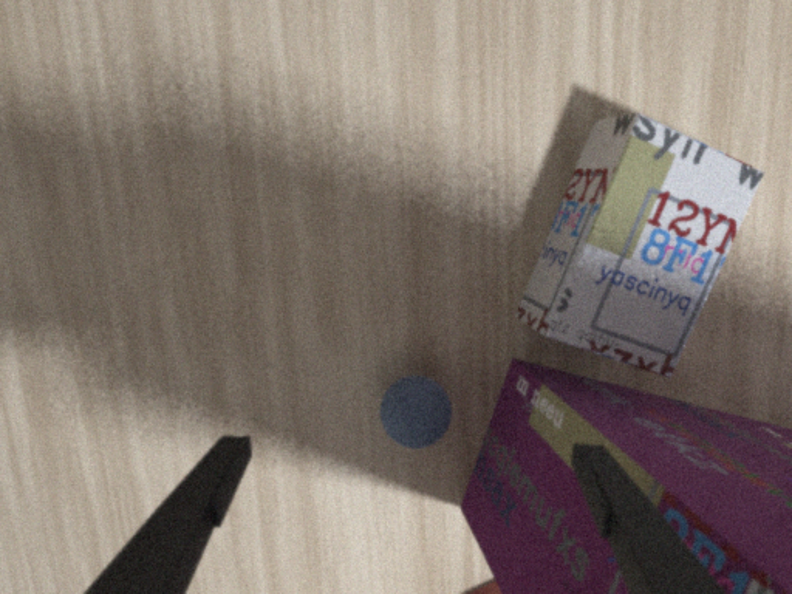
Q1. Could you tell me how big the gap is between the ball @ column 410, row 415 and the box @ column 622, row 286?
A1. 4.3 centimeters.

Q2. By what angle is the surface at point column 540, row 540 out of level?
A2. 90°.

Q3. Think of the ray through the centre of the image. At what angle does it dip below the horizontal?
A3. 74°.

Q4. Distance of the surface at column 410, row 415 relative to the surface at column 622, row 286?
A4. 9.3 centimeters.

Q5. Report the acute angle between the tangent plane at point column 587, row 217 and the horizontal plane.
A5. 89°.

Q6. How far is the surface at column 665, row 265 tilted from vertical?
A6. 90°.

